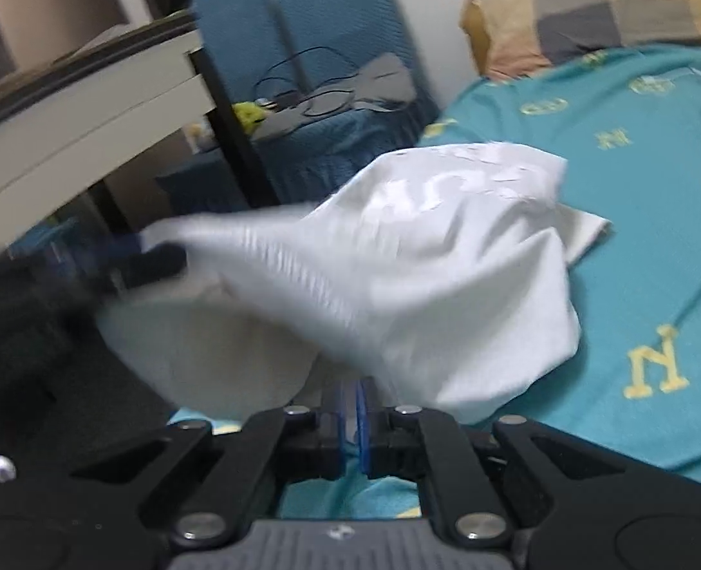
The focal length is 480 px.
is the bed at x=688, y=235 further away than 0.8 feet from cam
yes
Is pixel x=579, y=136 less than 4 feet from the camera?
yes
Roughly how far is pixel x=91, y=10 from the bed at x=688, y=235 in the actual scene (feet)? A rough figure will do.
7 feet
